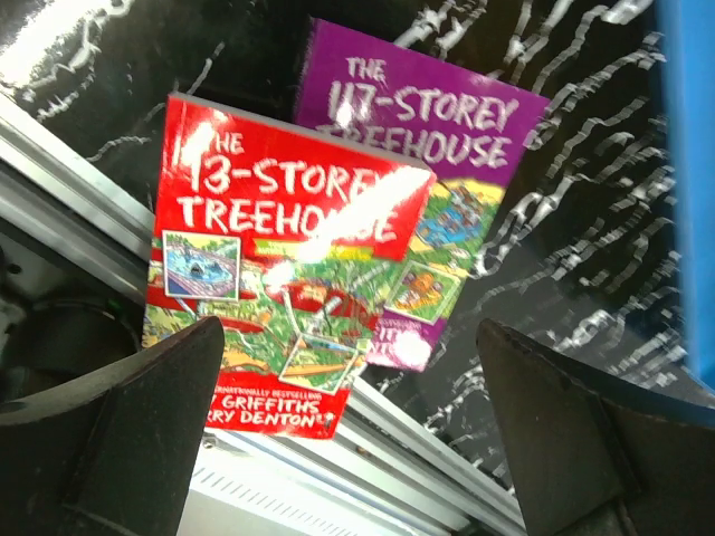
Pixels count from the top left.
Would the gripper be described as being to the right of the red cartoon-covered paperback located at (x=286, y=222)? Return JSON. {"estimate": true}
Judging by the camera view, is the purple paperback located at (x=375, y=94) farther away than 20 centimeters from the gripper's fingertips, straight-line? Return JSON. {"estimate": false}
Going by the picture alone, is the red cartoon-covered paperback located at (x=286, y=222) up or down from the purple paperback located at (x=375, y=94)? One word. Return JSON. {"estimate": "down"}
